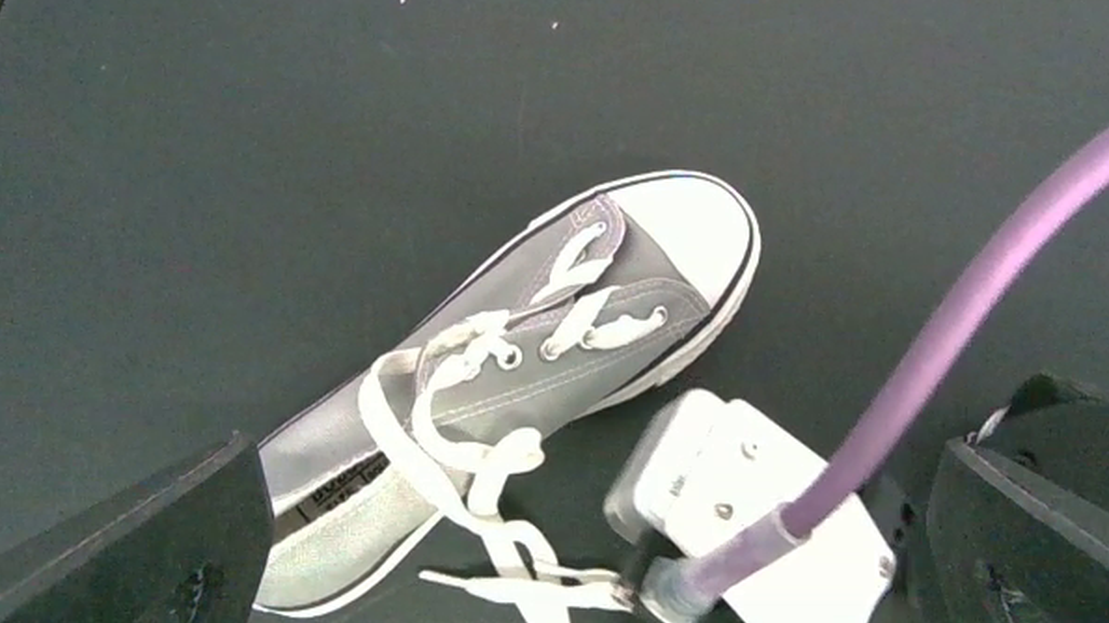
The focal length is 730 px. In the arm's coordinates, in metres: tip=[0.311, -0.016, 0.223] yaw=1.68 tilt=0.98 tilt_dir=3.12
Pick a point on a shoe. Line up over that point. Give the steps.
Shoe: at (614, 291)
Going straight down, the gripper lands at: (494, 589)
Gap right in the image ≈ 0.036 m
Gap up in the image ≈ 0.104 m
Image right, in the arm's axes = (cos(yaw), sin(yaw)) = (cos(1.68), sin(1.68)) = (-0.109, 0.994)
Image up, in the arm's axes = (-sin(yaw), cos(yaw)) = (-0.994, -0.109)
Move = gap right × image right + gap up × image up = 0.036 × (-0.109, 0.994) + 0.104 × (-0.994, -0.109) = (-0.107, 0.024) m
Target = tip + move = (0.311, -0.016) + (-0.107, 0.024) = (0.204, 0.008) m
Length of the move = √((-0.107)² + 0.024²) = 0.110 m
Lined up to begin with (within 0.02 m)? 0.110 ≥ 0.02, so no
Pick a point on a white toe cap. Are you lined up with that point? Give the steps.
White toe cap: at (692, 213)
Going straight down, the gripper lands at: (494, 589)
Gap right in the image ≈ 0.073 m
Gap up in the image ≈ 0.150 m
Image right, in the arm's axes = (cos(yaw), sin(yaw)) = (cos(1.68), sin(1.68)) = (-0.109, 0.994)
Image up, in the arm's axes = (-sin(yaw), cos(yaw)) = (-0.994, -0.109)
Move = gap right × image right + gap up × image up = 0.073 × (-0.109, 0.994) + 0.150 × (-0.994, -0.109) = (-0.157, 0.056) m
Target = tip + move = (0.311, -0.016) + (-0.157, 0.056) = (0.154, 0.040) m
Length of the move = √((-0.157)² + 0.056²) = 0.167 m
Lined up (within 0.02 m)? 0.167 ≥ 0.02, so no
